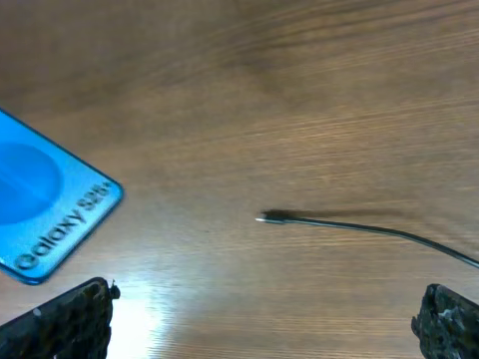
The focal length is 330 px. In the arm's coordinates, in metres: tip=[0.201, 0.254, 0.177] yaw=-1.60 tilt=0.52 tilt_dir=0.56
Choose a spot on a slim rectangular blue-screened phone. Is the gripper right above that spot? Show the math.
Slim rectangular blue-screened phone: at (34, 198)
Going straight down, the gripper lands at: (338, 220)
Gap right in the image ≈ -0.154 m
Gap up in the image ≈ 0.023 m
Image right, in the arm's axes = (cos(yaw), sin(yaw)) = (cos(-1.60), sin(-1.60)) = (-0.029, -1.000)
Image up, in the arm's axes = (-sin(yaw), cos(yaw)) = (1.000, -0.029)
Move = gap right × image right + gap up × image up = -0.154 × (-0.029, -1.000) + 0.023 × (1.000, -0.029) = (0.027, 0.153) m
Goal = tip + move = (0.201, 0.254) + (0.027, 0.153) = (0.228, 0.407) m
Length of the move = √(0.027² + 0.153²) = 0.155 m
Lined up (within 0.02 m)? 0.155 ≥ 0.02, so no
